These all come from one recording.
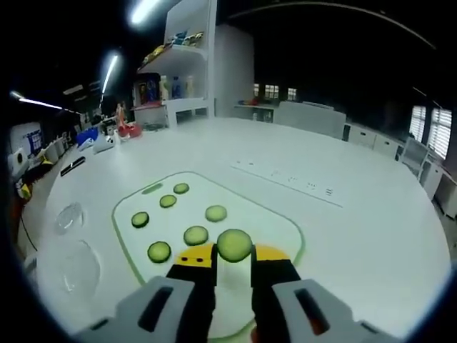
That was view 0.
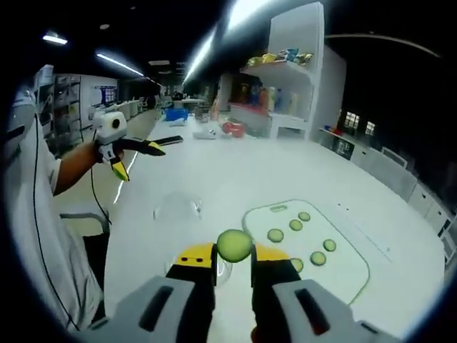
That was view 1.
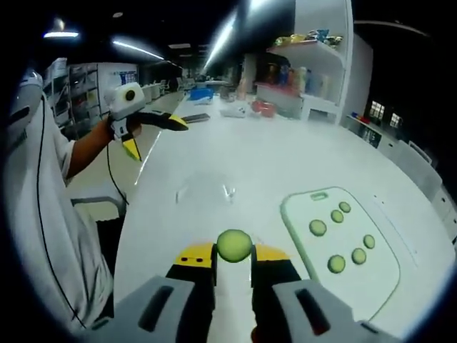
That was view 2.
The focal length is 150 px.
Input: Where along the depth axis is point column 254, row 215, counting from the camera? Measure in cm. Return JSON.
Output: {"result_cm": 24.1}
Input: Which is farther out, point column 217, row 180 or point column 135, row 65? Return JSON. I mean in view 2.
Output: {"result": "point column 135, row 65"}
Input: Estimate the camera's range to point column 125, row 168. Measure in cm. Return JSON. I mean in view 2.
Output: {"result_cm": 160.5}
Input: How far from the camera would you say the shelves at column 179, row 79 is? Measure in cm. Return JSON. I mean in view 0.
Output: {"result_cm": 99.9}
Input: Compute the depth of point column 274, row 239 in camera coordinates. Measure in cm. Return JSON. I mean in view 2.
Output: {"result_cm": 20.3}
